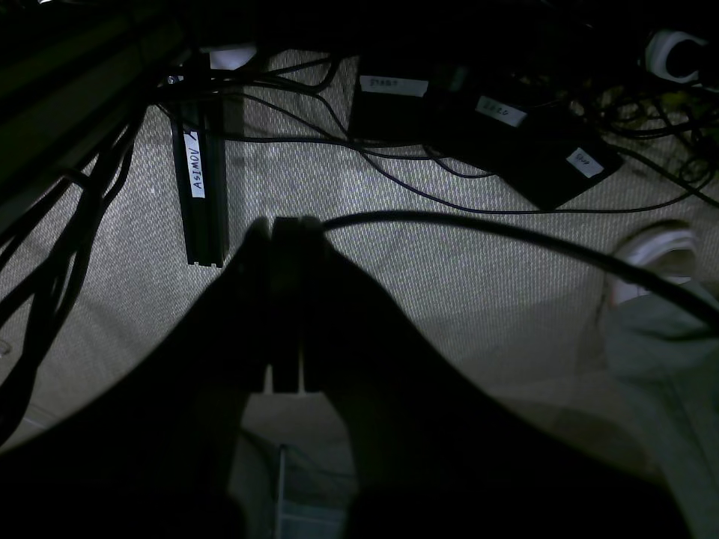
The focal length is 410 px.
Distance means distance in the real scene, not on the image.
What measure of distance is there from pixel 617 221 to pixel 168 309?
817 millimetres

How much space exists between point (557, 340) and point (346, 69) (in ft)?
2.208

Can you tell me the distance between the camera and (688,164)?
0.658m

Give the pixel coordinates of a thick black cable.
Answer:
(519, 230)

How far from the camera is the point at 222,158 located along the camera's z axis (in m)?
0.592

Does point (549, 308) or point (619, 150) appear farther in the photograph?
point (549, 308)

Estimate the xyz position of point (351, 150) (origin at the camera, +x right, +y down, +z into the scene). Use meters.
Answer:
(-0.014, -0.178, 0.617)

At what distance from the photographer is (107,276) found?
72.3 centimetres

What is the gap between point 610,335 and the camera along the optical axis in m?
0.825

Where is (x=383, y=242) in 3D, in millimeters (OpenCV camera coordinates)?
(39, -47, 711)

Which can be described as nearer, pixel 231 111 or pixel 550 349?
pixel 231 111

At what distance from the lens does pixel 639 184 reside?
677 mm

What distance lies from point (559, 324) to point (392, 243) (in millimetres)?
395

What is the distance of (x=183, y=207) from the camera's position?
0.616m

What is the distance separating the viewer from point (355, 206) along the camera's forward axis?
677 millimetres

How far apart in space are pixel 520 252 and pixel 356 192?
0.307 metres

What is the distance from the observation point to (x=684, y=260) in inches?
29.74
